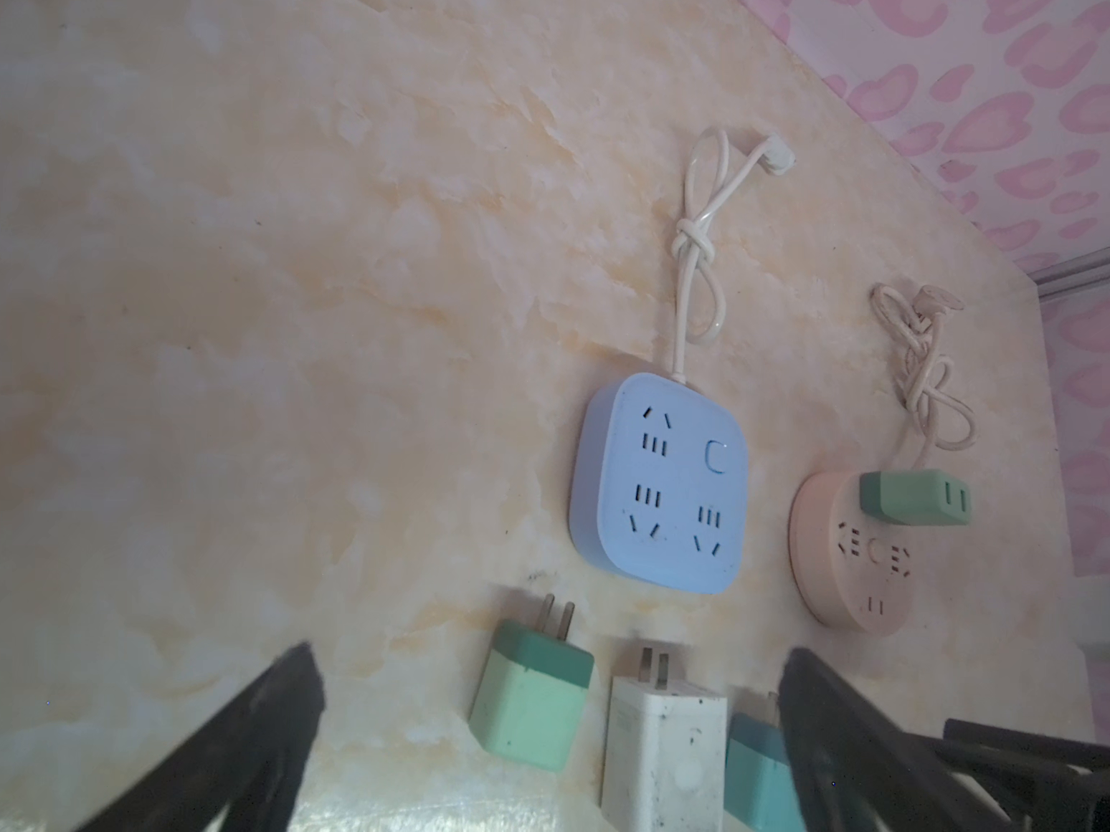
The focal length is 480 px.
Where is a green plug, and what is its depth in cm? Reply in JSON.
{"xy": [918, 499], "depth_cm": 29.3}
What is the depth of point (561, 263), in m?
0.277
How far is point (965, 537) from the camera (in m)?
0.440
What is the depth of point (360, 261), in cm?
22.3
